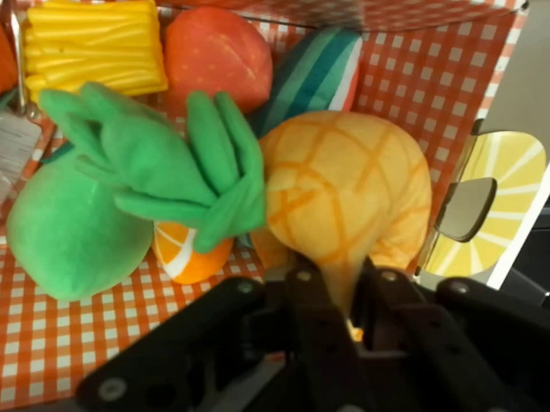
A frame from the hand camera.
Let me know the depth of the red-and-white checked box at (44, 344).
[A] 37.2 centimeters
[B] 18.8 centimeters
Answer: [B]
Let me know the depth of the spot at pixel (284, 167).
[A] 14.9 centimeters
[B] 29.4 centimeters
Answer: [A]
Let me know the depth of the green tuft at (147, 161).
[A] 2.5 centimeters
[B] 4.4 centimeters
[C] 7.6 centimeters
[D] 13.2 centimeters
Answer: [D]
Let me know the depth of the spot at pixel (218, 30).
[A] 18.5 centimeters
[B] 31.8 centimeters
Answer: [A]
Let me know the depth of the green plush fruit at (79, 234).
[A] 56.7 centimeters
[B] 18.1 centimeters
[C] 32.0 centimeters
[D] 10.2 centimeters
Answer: [B]
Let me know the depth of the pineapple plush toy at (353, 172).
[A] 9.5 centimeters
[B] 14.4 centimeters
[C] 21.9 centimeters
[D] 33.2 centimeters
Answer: [B]
